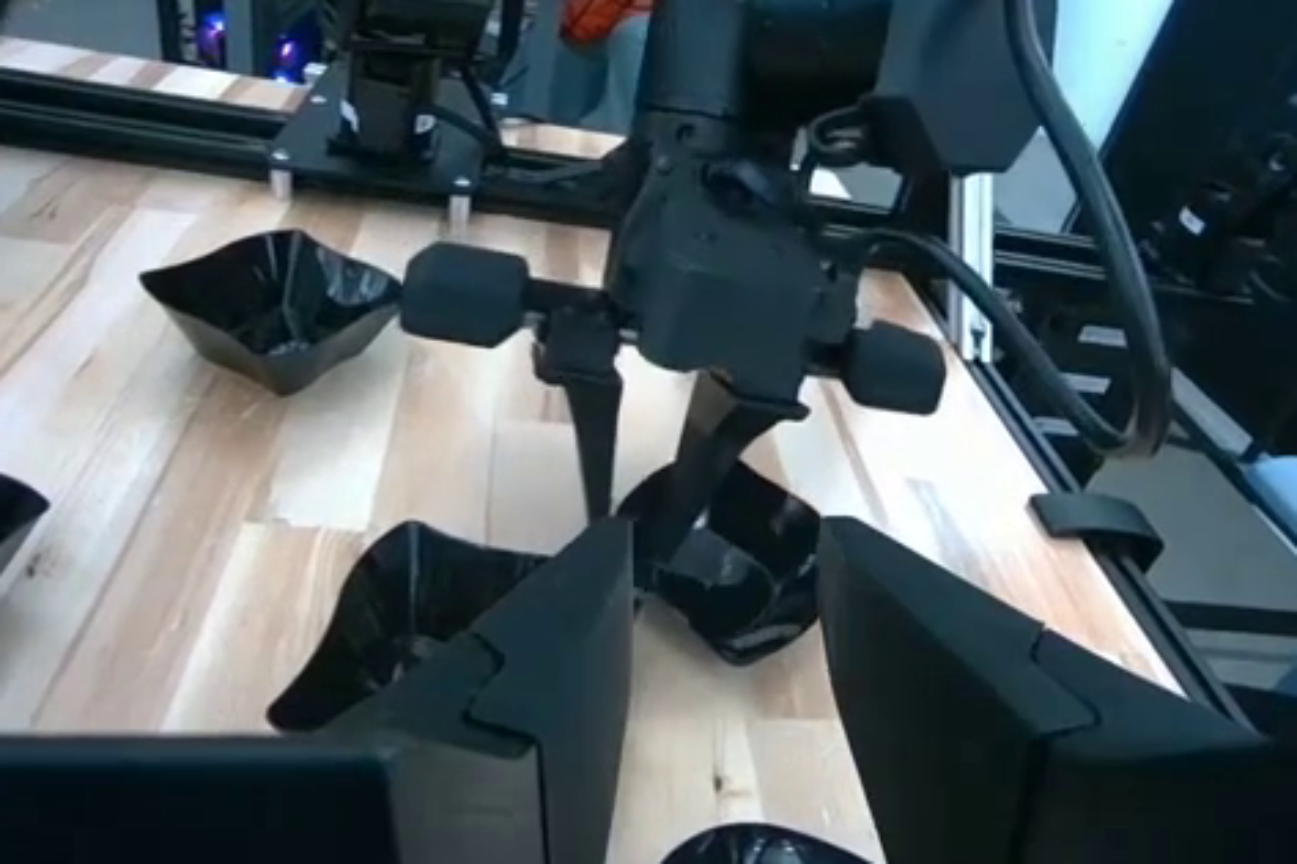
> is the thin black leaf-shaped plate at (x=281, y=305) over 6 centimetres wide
yes
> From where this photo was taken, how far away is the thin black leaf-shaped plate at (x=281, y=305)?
41.5 centimetres
